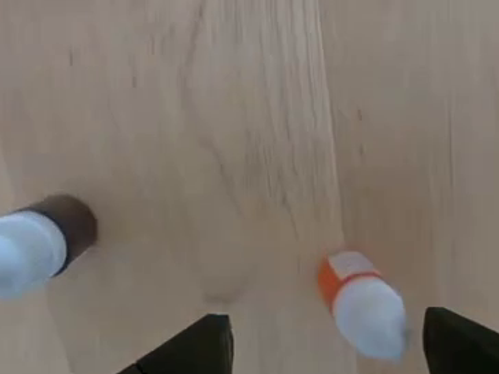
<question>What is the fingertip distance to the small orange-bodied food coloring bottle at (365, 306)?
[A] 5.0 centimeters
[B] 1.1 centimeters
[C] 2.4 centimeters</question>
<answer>[B] 1.1 centimeters</answer>
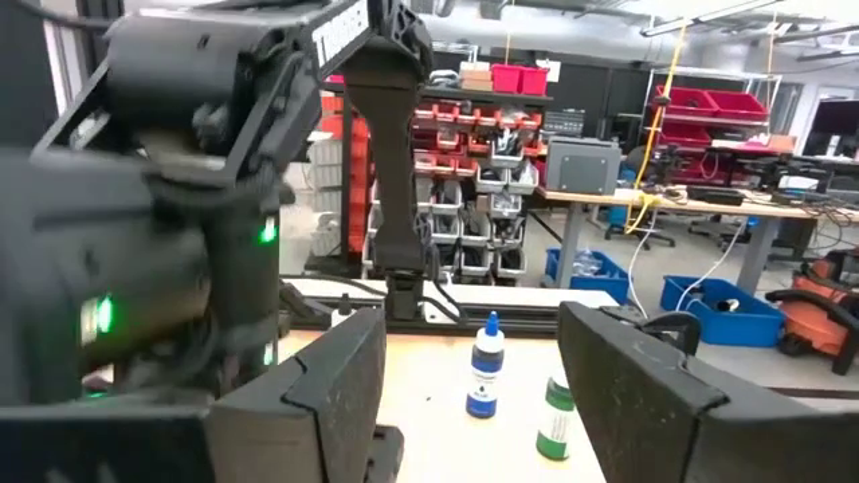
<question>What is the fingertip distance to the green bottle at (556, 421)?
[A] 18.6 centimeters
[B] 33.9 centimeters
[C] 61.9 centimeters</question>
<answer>[B] 33.9 centimeters</answer>
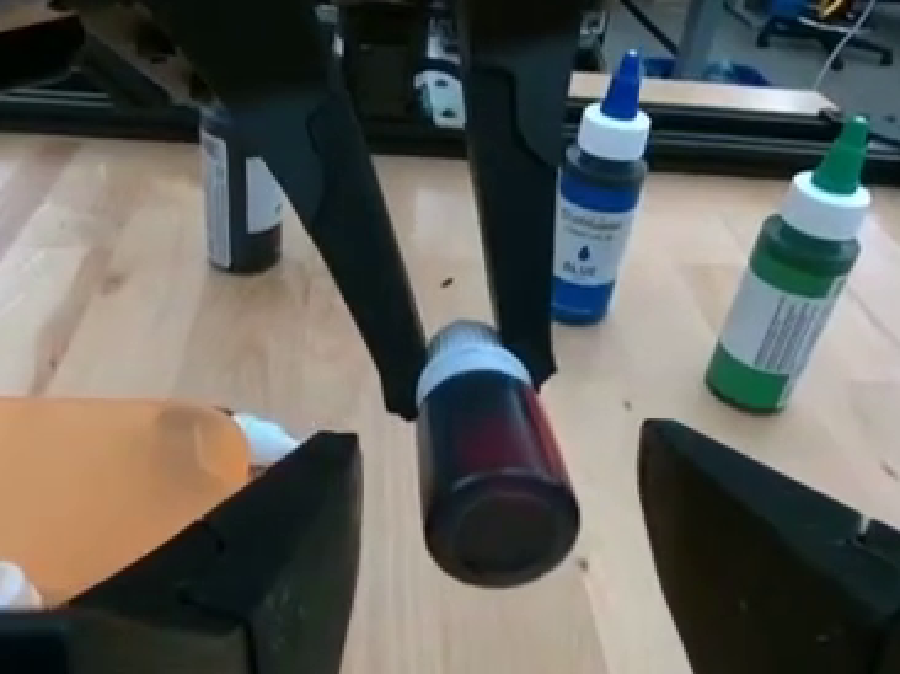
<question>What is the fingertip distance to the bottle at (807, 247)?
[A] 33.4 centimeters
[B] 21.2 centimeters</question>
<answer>[B] 21.2 centimeters</answer>
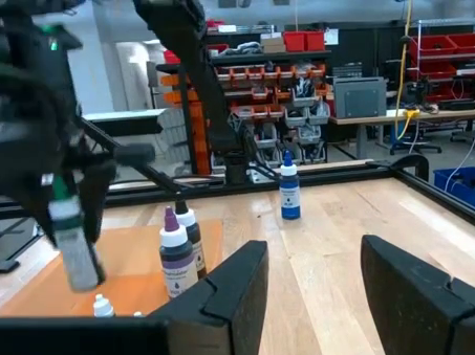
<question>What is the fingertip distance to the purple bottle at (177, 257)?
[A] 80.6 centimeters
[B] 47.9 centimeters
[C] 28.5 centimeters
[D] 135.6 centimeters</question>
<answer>[C] 28.5 centimeters</answer>
